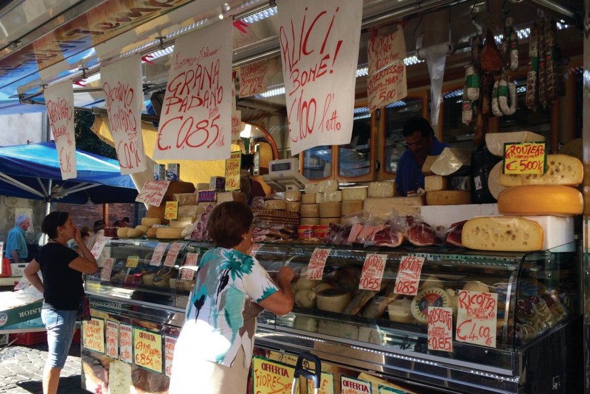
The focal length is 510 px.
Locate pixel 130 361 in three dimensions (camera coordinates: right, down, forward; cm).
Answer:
(-123, 123, 381)

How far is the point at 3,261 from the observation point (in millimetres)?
6469

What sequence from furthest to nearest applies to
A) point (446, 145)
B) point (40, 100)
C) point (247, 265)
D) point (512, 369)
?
point (40, 100)
point (446, 145)
point (247, 265)
point (512, 369)

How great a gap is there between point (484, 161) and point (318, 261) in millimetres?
1014

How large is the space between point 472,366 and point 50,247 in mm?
3388

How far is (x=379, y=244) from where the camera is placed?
2.54m

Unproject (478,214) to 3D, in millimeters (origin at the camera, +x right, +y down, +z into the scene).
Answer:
(942, 89, 2609)

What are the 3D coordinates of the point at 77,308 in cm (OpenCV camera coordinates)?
(-174, 89, 408)

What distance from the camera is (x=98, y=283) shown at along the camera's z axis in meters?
4.49

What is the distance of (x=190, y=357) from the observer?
90.7 inches

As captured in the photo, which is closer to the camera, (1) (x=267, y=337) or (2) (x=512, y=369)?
(2) (x=512, y=369)

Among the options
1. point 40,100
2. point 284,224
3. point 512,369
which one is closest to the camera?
point 512,369

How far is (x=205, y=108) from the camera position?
305cm

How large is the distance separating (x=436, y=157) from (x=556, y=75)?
0.86 m

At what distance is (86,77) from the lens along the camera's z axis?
4211mm

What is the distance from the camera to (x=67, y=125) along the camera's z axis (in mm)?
4324

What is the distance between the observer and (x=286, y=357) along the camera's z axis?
2715 mm

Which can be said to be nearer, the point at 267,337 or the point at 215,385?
the point at 215,385

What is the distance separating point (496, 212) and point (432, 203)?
363 millimetres

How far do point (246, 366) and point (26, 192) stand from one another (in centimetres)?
677

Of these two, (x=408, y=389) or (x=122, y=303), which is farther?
(x=122, y=303)

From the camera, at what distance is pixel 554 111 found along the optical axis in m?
4.16

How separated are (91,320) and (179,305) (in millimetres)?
1237
